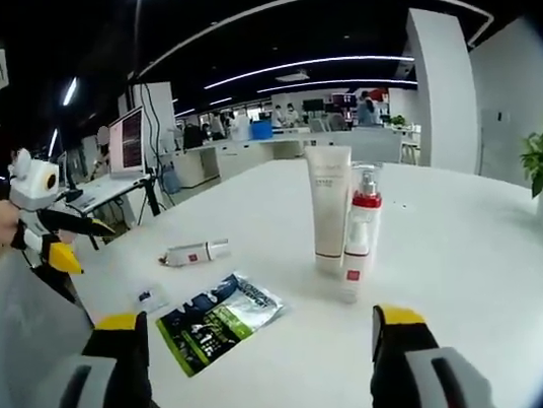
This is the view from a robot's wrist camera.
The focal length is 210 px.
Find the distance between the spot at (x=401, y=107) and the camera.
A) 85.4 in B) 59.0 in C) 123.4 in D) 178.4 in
D

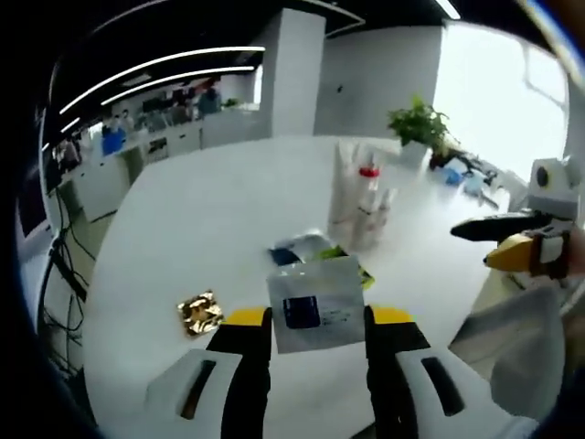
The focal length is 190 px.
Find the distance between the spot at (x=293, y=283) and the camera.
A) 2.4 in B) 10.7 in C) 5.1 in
C

